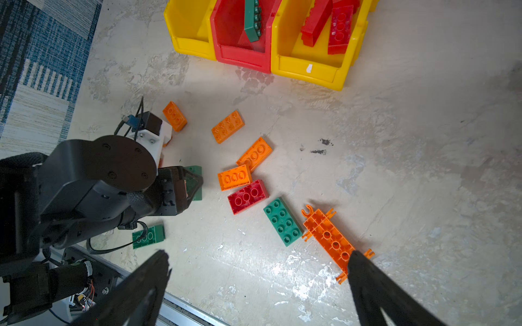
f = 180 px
Pushing a blind up over this picture from the bottom, which disappears first: the green brick at (281, 219) or the orange brick at (231, 125)?
A) the orange brick B) the green brick
B)
If paint floods the photo upward from the bottom, does the green brick at (281, 219) stay clear of it longer than the orange brick at (231, 125)?
A) no B) yes
A)
